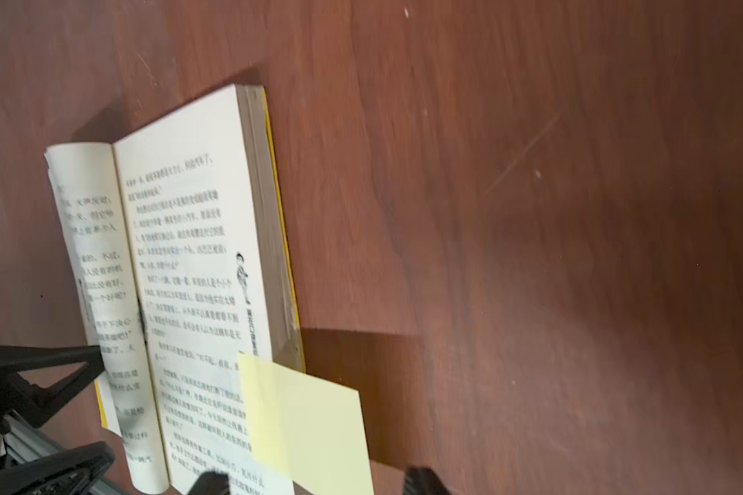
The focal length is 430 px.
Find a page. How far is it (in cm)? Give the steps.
Location: (79, 164)
Endpoints: (77, 143), (142, 491)
Span in the image = √((142 − 77)² + (491 − 143)²) = 354 px
Real span ≈ 21.5 cm
Distance from the camera = focal length × real span / span in the image = 430 × 21.5 / 354 = 26.1 cm
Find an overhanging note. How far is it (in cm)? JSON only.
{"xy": [303, 413], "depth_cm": 18.9}
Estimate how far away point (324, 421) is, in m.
0.18
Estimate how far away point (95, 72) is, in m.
0.29
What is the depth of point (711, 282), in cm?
10.2
